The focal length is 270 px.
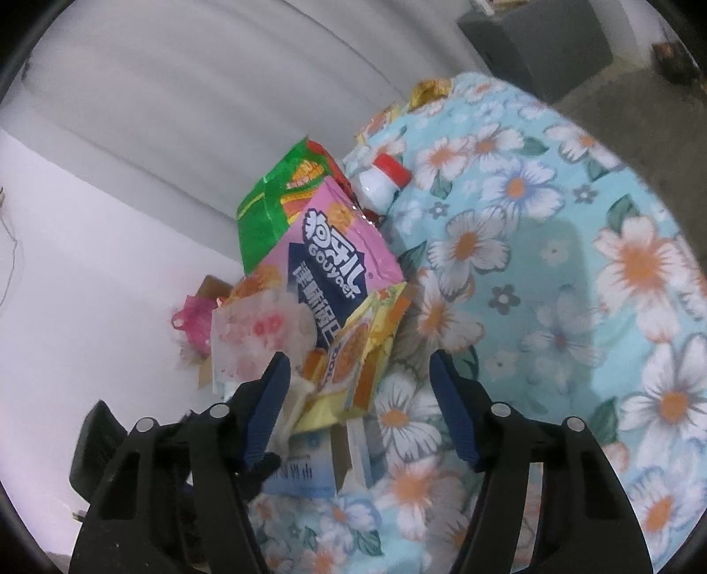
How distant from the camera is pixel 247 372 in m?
0.247

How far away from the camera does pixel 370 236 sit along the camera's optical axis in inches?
7.93

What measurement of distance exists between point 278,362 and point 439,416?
0.341ft

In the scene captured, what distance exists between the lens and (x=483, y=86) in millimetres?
238

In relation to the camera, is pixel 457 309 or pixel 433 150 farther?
pixel 433 150

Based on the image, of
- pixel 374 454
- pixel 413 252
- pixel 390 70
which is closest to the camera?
pixel 374 454

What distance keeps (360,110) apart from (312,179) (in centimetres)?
88.8

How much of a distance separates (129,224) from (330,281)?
1.327 m

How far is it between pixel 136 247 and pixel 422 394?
56.14 inches

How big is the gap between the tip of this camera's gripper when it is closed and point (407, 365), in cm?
6.5

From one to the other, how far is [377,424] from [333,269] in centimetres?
12.5

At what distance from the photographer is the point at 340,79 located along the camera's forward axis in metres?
0.793

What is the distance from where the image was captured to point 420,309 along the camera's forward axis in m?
0.192

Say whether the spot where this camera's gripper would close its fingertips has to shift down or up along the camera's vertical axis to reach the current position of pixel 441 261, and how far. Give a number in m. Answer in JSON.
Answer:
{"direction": "up", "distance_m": 0.056}

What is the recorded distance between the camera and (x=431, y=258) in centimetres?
20.3

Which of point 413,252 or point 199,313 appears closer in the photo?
point 413,252

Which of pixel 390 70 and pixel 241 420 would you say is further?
pixel 390 70

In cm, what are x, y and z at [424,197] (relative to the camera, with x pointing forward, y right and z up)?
(23.4, 6.3, 8.2)

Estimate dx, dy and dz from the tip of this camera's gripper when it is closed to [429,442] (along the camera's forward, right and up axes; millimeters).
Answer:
(15, 45, -59)

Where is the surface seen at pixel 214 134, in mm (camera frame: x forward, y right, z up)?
(895, -582, 637)

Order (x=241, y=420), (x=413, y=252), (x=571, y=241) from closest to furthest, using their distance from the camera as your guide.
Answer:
(x=241, y=420), (x=571, y=241), (x=413, y=252)

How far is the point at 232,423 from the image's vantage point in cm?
7.2

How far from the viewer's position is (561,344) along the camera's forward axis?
11.0cm

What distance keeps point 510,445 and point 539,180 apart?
172 mm

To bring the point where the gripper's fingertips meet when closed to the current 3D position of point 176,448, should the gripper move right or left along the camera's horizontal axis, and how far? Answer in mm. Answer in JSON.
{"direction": "left", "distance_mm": 55}

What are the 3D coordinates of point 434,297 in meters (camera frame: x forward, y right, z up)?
(0.187, 0.056, -0.007)

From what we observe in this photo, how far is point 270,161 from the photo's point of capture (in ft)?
3.404
